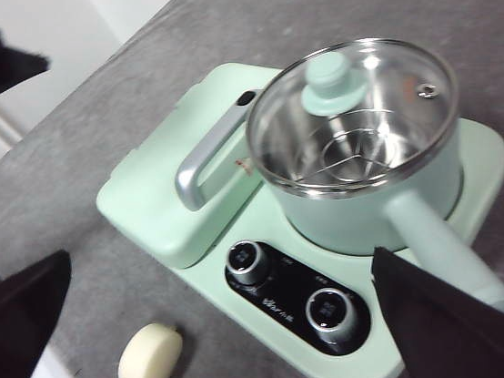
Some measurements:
Whether the smooth bun is to the gripper's right. Reply YES or NO.

NO

Say how far the tool tip is from the steamer.

approx. 0.261 m

How far forward along the gripper's axis does the smooth bun sit relative to the gripper's fingertips?

approx. 0.178 m

From the wrist camera's point of view, how high or low is the smooth bun relative to the gripper's aim?

0.220 m down

